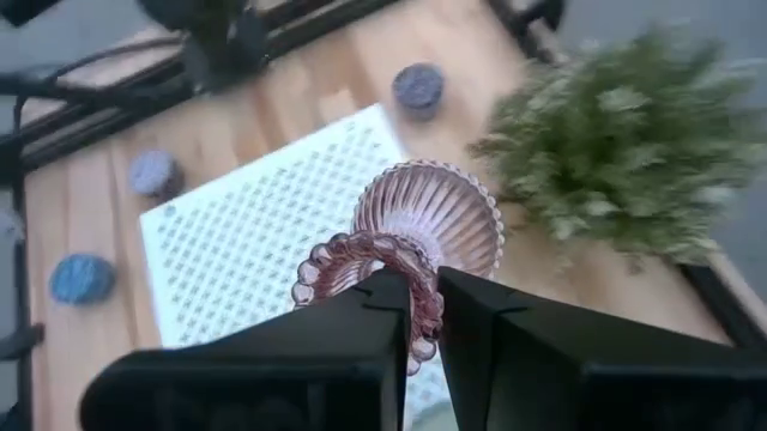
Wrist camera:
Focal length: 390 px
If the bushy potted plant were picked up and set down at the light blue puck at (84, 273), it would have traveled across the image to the left.
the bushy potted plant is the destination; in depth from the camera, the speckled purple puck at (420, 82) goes closer
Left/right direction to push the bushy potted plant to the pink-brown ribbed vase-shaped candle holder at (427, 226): left.
